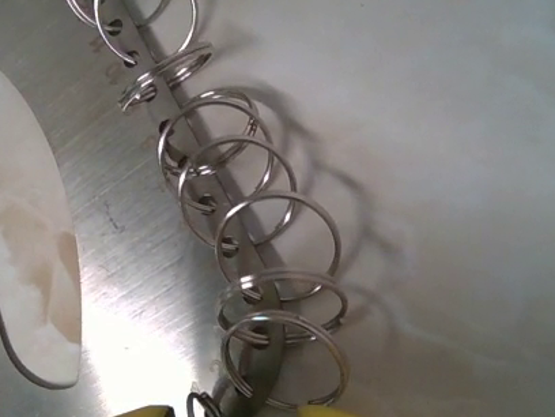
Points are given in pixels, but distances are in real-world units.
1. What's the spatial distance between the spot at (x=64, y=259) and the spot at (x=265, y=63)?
0.063 metres
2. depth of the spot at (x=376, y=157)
0.103 metres
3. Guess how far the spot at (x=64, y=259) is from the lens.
0.119 metres
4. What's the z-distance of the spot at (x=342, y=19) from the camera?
0.111 metres
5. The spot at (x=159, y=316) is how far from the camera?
0.109 metres
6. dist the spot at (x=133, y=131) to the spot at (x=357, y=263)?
0.058 metres
